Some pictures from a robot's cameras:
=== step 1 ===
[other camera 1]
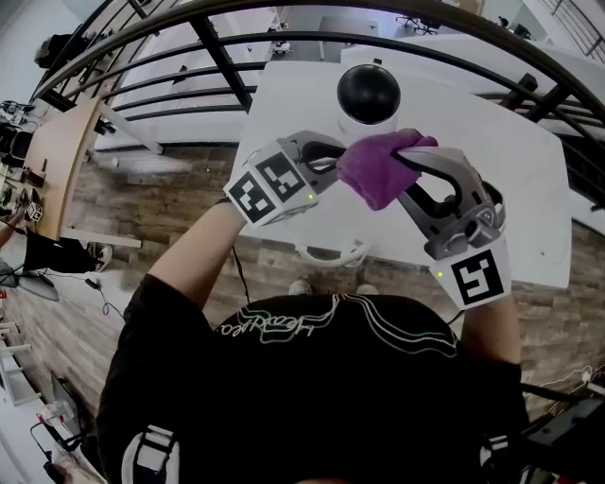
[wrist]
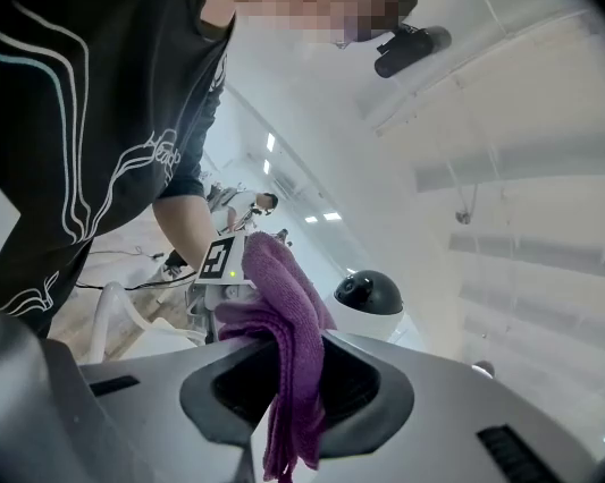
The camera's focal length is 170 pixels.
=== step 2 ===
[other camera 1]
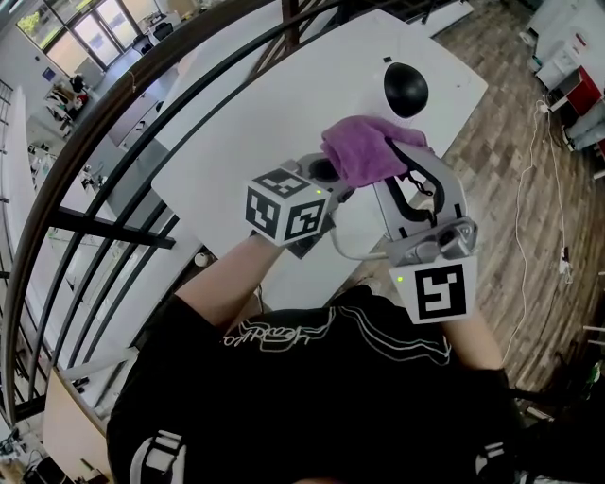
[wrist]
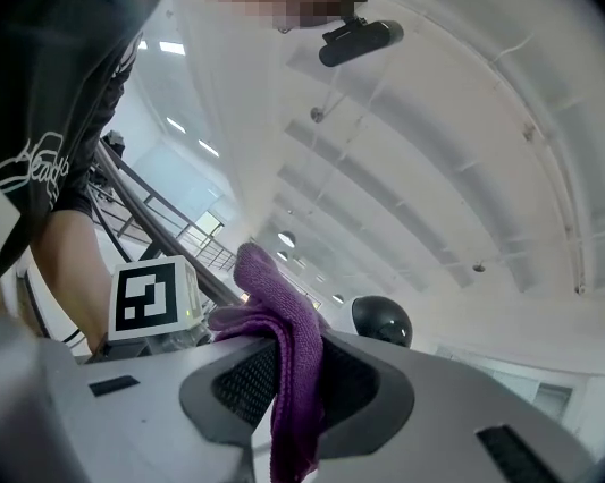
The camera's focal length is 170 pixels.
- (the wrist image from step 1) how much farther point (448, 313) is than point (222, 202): 167 centimeters
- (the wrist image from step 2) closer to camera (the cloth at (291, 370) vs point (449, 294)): The cloth at (291, 370)
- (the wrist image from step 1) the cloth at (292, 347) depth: 9 centimeters
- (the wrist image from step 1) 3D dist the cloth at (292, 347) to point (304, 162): 263 centimeters
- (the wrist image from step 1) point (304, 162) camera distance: 241 centimeters
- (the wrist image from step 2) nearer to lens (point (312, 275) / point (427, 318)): Point (427, 318)
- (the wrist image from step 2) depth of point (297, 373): 8 centimeters
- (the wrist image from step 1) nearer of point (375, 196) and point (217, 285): Point (217, 285)
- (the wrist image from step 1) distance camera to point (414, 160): 233 centimeters
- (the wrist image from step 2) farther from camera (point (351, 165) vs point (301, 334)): Point (351, 165)
